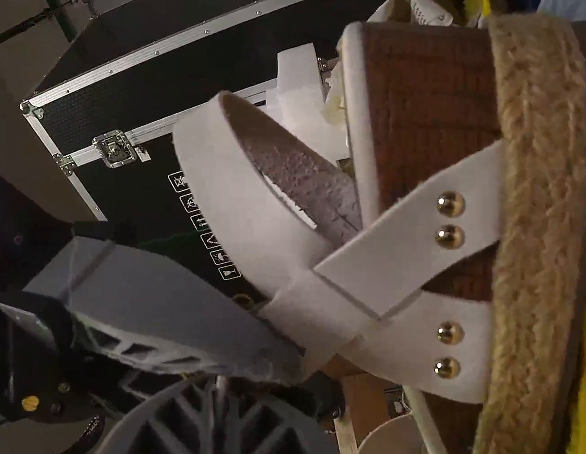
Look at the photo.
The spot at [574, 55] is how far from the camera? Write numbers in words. ten centimetres
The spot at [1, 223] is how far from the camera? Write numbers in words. twelve centimetres
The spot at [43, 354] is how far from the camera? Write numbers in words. fourteen centimetres
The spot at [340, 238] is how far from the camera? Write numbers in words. eleven centimetres
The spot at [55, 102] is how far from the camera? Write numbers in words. one hundred eleven centimetres
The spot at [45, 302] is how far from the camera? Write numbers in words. eleven centimetres
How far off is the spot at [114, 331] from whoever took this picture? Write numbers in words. ten centimetres
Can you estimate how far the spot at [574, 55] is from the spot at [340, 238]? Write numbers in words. seven centimetres
